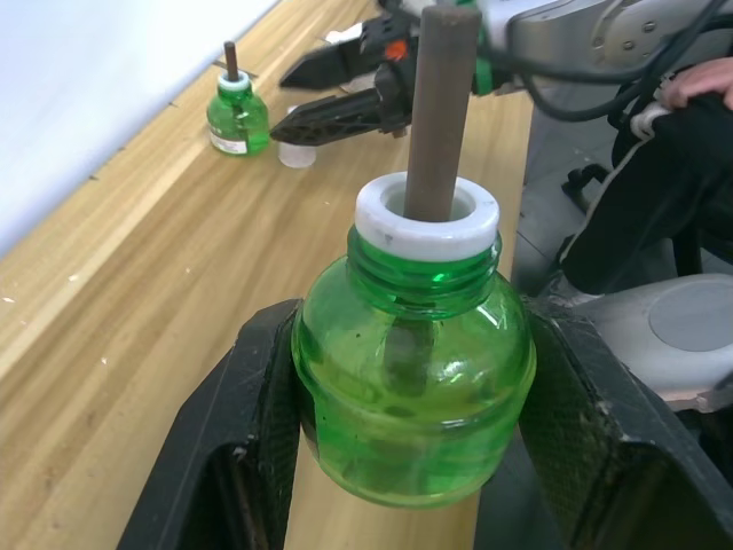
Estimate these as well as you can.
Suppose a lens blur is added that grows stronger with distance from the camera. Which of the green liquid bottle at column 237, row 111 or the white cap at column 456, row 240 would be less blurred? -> The white cap.
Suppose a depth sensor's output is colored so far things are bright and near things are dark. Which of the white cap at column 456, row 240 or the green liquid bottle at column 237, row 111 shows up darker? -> The white cap.
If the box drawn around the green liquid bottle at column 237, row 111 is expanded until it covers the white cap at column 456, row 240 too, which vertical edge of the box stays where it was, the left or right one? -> Left.
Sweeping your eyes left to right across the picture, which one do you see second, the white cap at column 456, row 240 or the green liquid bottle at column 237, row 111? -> The white cap.
